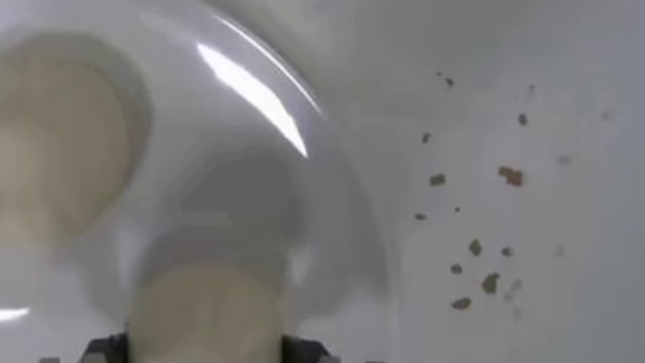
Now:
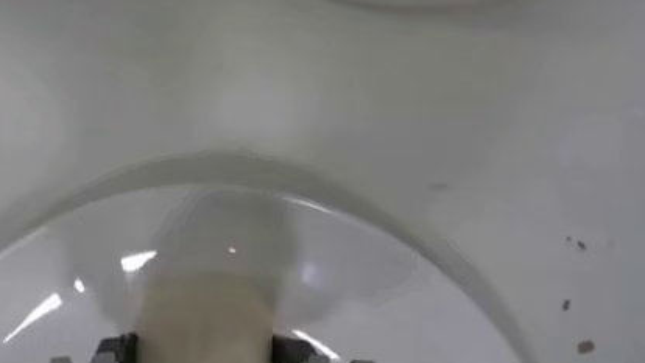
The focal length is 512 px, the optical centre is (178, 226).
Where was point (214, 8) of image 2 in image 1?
out of view
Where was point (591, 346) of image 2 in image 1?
[442, 180]
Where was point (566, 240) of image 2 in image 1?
[436, 75]
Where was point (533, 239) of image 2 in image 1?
[406, 70]
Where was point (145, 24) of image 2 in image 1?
out of view
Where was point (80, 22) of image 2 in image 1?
out of view
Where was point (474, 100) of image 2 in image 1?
out of view
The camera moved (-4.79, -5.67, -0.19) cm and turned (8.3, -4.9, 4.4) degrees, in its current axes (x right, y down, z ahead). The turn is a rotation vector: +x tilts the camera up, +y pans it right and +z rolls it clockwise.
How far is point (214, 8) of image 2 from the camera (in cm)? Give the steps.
Match in image 1: out of view, so can't triangulate
Depth ≈ 26.7 cm
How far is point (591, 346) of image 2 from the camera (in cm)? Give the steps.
Match in image 1: (442, 180)
Lens distortion: small
Corrected for the turn = (442, 180) rotated by (-8.3, 4.9, -4.4) degrees = (497, 231)
Disparity in y = 231 − 346 = -115 px
Pixels from centre = 231 − 226 = 5 px
Depth = (focal length × move down − pixels from centre × move ahead) ÷ disparity = (512 × (-5.67) − 5 × (-0.19)) ÷ (-115) = (-2903.04 − (-0.95)) ÷ (-115) = -2902.09 ÷ (-115) = 25.2 cm
